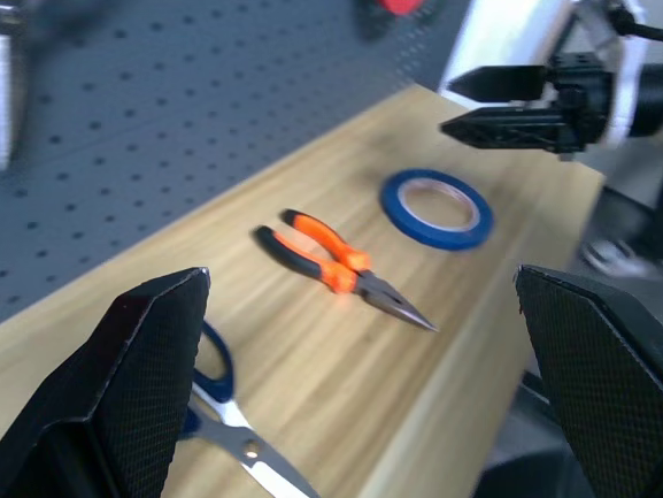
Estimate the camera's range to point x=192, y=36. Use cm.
27.4 cm, roughly.

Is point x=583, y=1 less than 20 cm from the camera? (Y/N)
N.

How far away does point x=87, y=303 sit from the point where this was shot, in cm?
It's 29.5 cm away.

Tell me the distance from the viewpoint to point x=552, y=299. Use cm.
9.1 cm, roughly.

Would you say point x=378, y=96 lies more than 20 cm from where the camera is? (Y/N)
Y.

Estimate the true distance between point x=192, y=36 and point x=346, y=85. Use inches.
9.2 in

